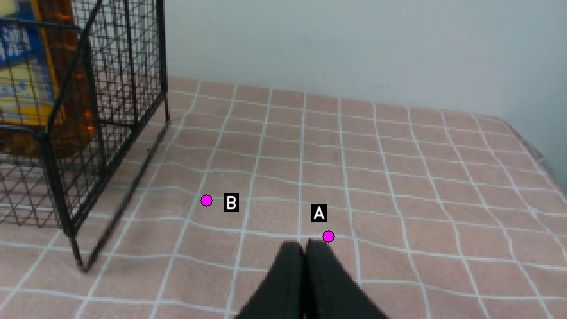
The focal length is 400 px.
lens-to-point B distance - 37.5cm
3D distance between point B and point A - 11.8cm
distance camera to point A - 35.7cm
